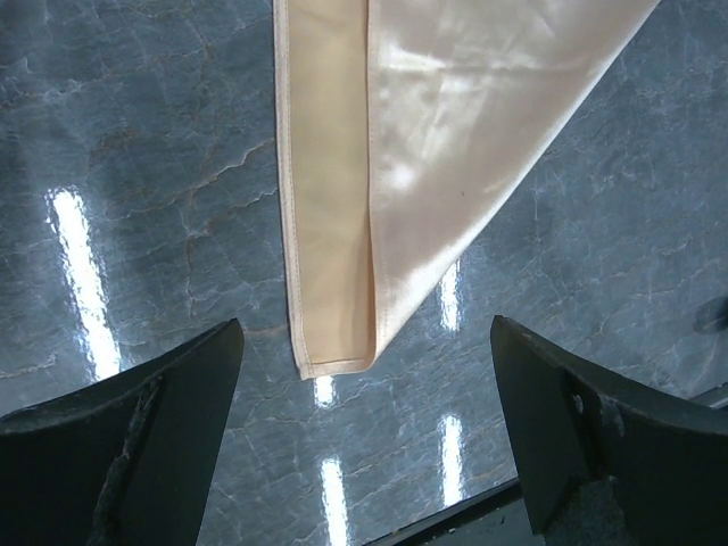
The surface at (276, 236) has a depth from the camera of 25.0 cm.
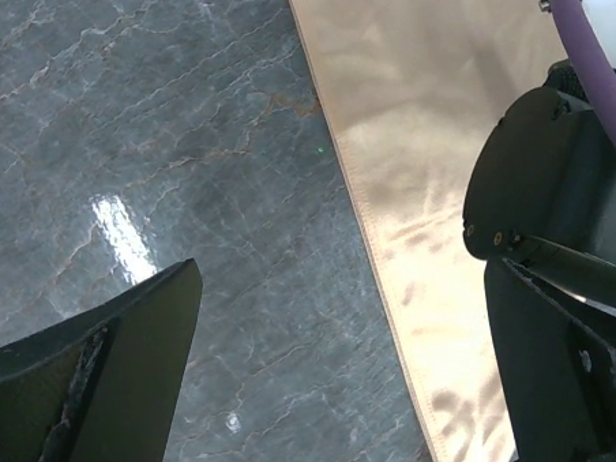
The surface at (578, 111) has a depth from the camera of 13.4 cm.
